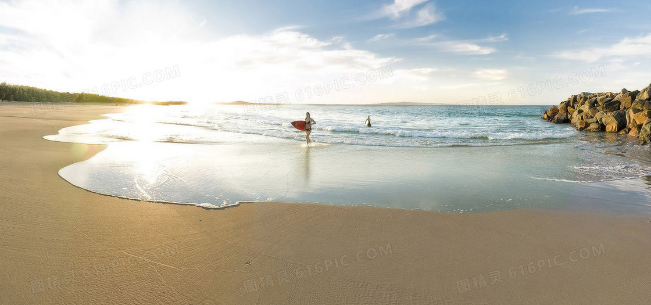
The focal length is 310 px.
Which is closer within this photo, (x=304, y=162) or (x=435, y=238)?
(x=435, y=238)

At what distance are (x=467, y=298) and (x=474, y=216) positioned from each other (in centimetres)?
231

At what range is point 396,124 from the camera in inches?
1230

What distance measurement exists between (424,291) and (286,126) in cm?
2299

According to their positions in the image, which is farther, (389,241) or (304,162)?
(304,162)

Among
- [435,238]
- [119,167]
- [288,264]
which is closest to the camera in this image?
[288,264]

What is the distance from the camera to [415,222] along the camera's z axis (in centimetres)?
477

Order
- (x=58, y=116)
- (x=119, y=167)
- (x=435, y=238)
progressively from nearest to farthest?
(x=435, y=238), (x=119, y=167), (x=58, y=116)

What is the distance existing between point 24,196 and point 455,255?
718 centimetres

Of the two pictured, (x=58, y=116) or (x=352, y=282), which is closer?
(x=352, y=282)

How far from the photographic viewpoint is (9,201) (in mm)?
5156

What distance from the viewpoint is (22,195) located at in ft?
18.0

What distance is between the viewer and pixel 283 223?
466 cm

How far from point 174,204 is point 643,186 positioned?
1036 centimetres

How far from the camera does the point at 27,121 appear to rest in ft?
63.5

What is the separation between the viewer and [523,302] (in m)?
3.01

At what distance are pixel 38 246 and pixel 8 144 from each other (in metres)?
10.3

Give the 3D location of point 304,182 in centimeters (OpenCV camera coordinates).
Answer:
(-49, 71, 730)

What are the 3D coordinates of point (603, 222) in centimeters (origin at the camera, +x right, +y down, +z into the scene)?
(448, 113, 495)

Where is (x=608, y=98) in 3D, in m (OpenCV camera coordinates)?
(22.12, -4.22, 23.94)

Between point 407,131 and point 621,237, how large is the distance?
16.6m

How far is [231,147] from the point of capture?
12688 mm

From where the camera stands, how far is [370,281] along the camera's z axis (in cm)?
326
